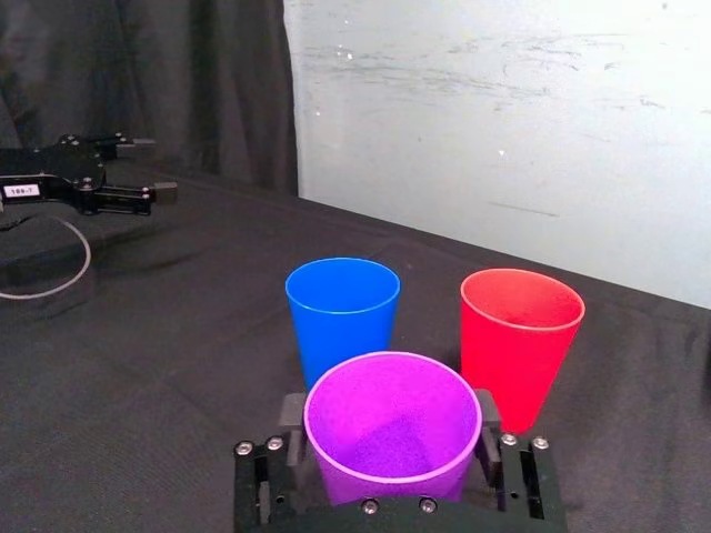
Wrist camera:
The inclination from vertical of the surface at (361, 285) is 3°.
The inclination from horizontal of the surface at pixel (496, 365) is 82°.
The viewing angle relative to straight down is 63°.
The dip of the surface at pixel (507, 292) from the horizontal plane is 88°.
